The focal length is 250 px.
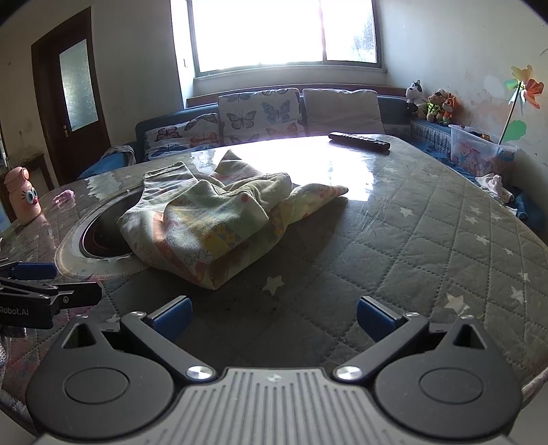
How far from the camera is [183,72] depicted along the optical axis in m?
1.83

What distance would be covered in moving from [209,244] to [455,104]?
6.944 ft

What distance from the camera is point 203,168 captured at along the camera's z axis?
0.52 metres

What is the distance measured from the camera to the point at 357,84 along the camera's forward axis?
2.20 metres

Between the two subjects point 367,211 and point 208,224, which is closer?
point 208,224

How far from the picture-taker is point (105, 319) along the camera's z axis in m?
0.20

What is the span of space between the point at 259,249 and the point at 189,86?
244.8 centimetres

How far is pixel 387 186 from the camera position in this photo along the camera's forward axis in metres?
0.38

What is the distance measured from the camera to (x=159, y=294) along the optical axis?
227mm

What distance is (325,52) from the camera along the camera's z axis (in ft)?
7.28

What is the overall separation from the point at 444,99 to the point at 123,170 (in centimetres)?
213.8

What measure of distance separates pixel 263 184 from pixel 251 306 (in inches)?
4.50

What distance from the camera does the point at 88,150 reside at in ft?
6.78

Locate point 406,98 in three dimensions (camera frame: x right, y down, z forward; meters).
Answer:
(1.183, -1.237, 1.799)

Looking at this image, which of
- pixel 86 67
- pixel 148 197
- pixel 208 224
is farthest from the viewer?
pixel 86 67

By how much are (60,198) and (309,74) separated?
8.429ft

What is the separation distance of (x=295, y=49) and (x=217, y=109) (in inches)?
52.72

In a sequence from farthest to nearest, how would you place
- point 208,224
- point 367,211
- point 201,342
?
point 367,211
point 208,224
point 201,342

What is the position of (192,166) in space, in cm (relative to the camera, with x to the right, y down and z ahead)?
(-18.9, -16.5, 55.5)

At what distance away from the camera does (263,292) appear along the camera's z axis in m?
0.22

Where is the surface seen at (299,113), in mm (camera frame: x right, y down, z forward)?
(187, -922, 1731)

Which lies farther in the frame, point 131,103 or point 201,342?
point 131,103

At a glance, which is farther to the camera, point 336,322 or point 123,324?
point 336,322
